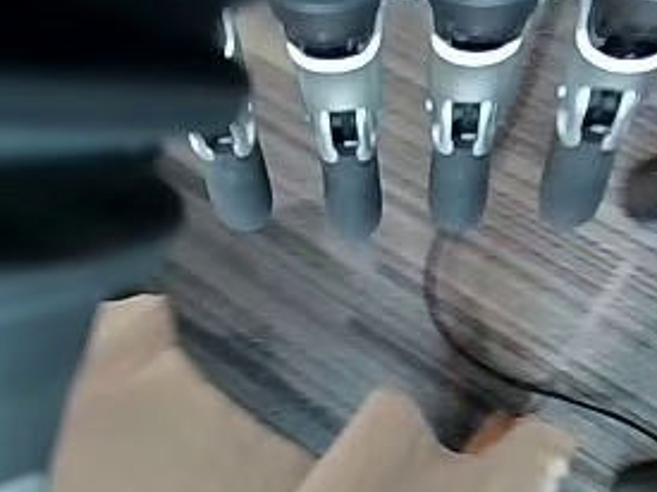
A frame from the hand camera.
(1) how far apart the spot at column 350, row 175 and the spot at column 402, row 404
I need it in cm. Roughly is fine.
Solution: 41 cm
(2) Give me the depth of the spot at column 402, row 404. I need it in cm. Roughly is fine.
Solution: 56 cm
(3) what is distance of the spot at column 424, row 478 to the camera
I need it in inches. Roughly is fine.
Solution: 21 in
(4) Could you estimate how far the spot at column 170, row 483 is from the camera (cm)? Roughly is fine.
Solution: 48 cm
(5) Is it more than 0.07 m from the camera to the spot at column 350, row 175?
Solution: Yes
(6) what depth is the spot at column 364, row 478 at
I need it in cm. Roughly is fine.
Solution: 51 cm
